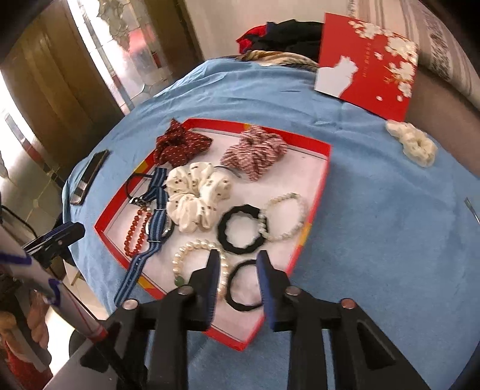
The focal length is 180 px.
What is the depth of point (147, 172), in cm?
28.4
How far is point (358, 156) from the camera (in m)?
0.23
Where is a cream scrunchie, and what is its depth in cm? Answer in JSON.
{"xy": [209, 188], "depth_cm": 19.2}
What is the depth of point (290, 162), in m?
0.24
